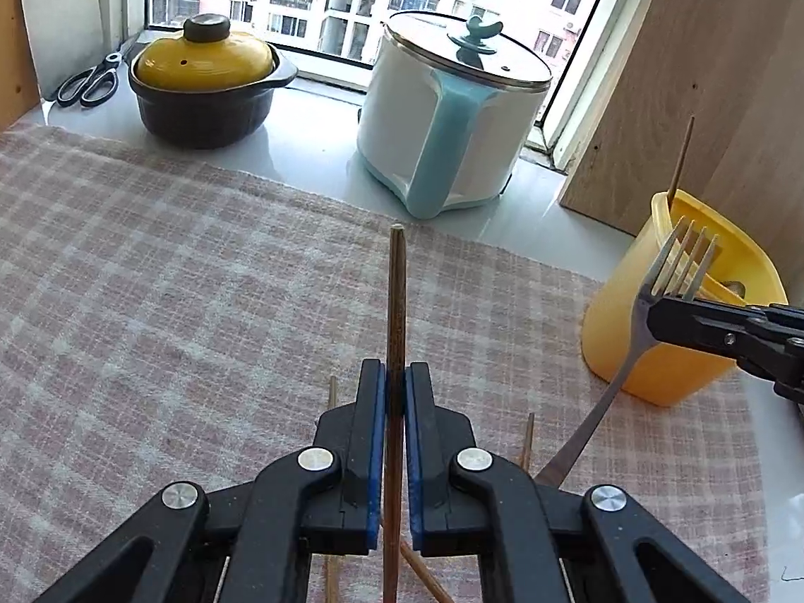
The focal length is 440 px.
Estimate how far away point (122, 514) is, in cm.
18.3
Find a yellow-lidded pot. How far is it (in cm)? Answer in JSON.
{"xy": [207, 58], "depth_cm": 35.2}
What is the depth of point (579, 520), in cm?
6.4
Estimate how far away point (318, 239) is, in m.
0.36
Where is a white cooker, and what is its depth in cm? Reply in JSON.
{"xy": [454, 96], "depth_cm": 30.6}
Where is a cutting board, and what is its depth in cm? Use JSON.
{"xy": [58, 17], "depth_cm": 36.8}
